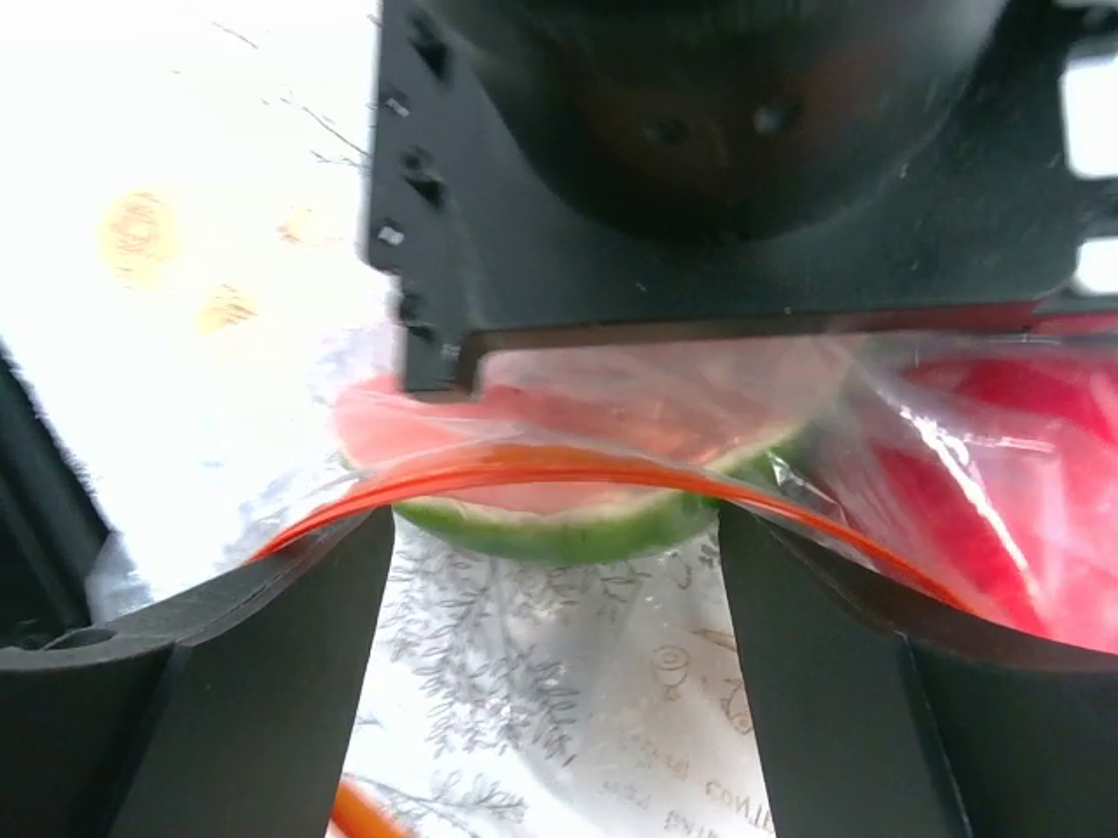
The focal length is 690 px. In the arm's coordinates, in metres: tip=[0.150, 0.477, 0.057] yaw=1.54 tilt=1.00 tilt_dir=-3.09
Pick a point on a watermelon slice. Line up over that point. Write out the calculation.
Watermelon slice: at (696, 419)
Going straight down, the gripper lands at: (564, 514)
Gap right in the image ≈ 0.032 m
Gap up in the image ≈ 0.023 m
Image right, in the arm's axes = (cos(yaw), sin(yaw)) = (cos(1.54), sin(1.54)) = (0.031, 1.000)
Image up, in the arm's axes = (-sin(yaw), cos(yaw)) = (-1.000, 0.031)
Move = gap right × image right + gap up × image up = 0.032 × (0.031, 1.000) + 0.023 × (-1.000, 0.031) = (-0.022, 0.033) m
New position = tip + move = (0.150, 0.477) + (-0.022, 0.033) = (0.128, 0.510) m
Distance to move = √((-0.022)² + 0.033²) = 0.040 m
Lined up before the move (within 0.02 m)? 0.040 ≥ 0.02, so no
